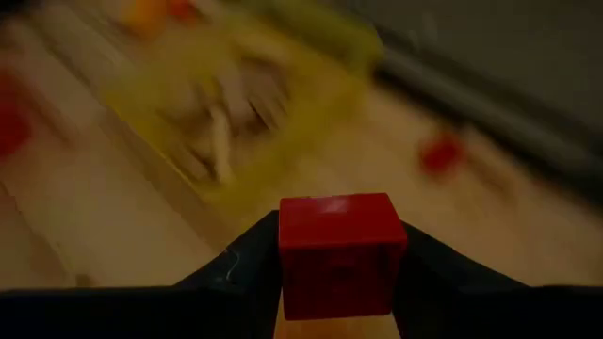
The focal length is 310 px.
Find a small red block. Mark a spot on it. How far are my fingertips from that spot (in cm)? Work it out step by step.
Where the fingertips would meet: at (333, 223), depth: about 10.9 cm
Small red block: at (342, 234), depth: about 7.9 cm
Forward = object depth - fingertip depth = 7.9 - 10.9 = -3.0 cm
Right of the fingertips: about -0.1 cm
Down from the fingertips: about -0.2 cm
Total distance = sqrt(forward^2 + right^2 + down^2) = sqrt((-3.0)^2 + (-0.1)^2 + (-0.2)^2) = 3.0 cm
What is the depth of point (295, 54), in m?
0.417
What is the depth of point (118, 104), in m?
0.329
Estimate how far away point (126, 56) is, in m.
0.434
